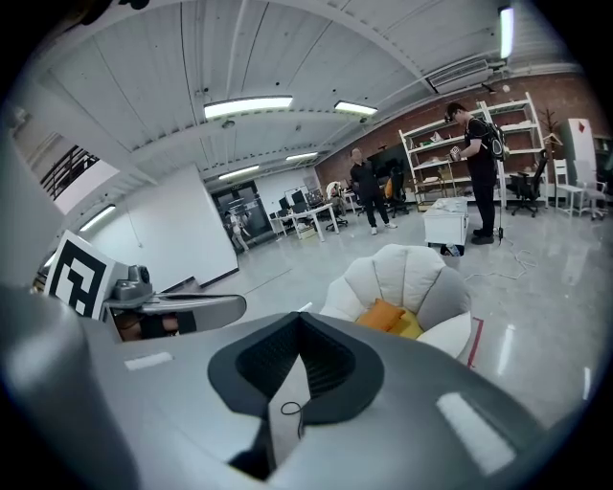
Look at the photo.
- Is pixel <327, 136> more than 30 feet from where the picture was taken?
- no
- what is distance between pixel <327, 136> and pixel <295, 186>
A rough figure will do.
- They're about 7 feet apart.
- Need depth of pixel <323, 108> from the camera. A rough figure will do.
- The camera is 8 feet from pixel <323, 108>.
- depth of pixel <295, 186>
A rough figure will do.
- That's 18 feet.
- Need the closer of pixel <212, 140> and pixel <404, 146> to the camera.
- pixel <212, 140>
- Any idea how far pixel <389, 184> is from pixel <212, 140>? A rough figure will do.
- Best guess: 13 feet.
